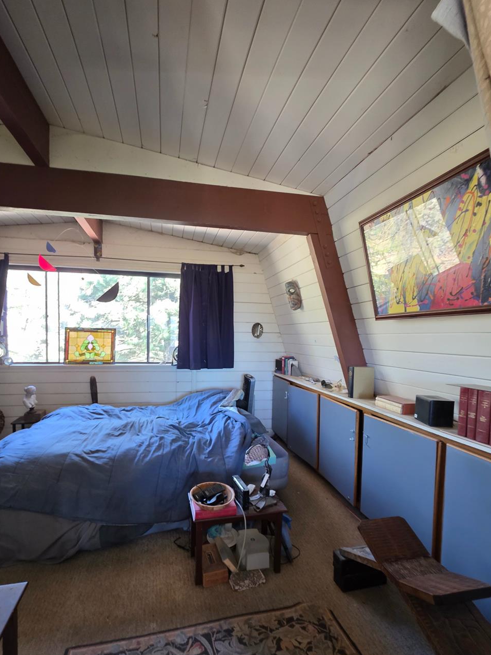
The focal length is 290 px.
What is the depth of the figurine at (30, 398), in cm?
291.8
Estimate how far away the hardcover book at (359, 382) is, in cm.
228.9
